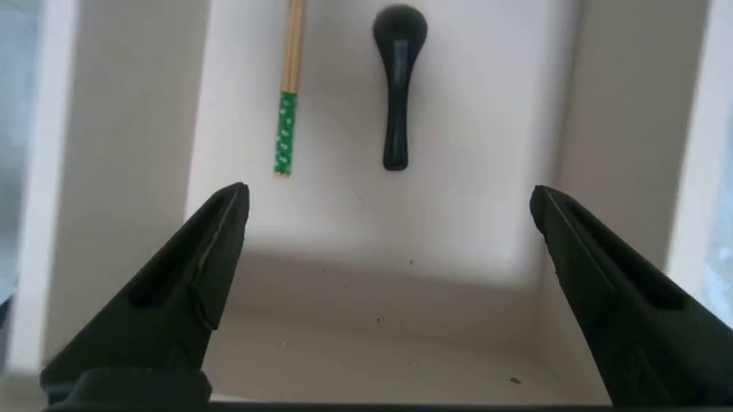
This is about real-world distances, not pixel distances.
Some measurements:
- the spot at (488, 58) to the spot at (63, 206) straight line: 333 millimeters
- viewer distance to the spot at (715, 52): 209 millimeters
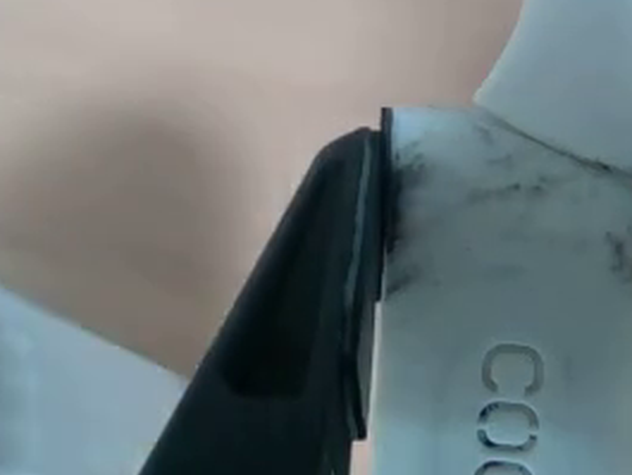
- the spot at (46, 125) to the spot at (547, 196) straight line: 495 millimeters
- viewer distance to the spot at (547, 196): 123 millimeters
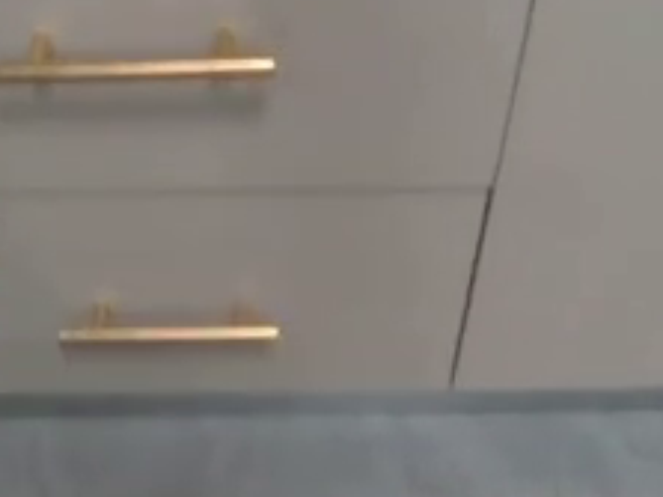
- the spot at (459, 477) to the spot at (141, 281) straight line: 330 millimeters
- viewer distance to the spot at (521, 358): 789 millimeters
